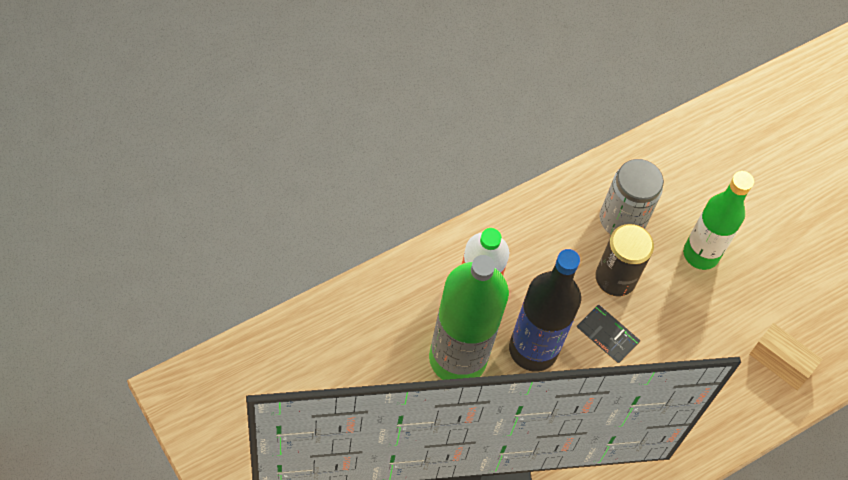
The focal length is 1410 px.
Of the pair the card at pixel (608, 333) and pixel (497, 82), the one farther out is pixel (497, 82).
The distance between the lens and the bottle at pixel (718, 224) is 2.09 m.
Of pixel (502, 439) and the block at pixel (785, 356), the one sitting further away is the block at pixel (785, 356).
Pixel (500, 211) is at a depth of 2.23 m.
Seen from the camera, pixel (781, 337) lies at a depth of 2.12 m.
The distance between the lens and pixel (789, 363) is 2.10 m.
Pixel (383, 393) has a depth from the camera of 1.59 m.
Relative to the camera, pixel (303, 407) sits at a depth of 1.60 m.
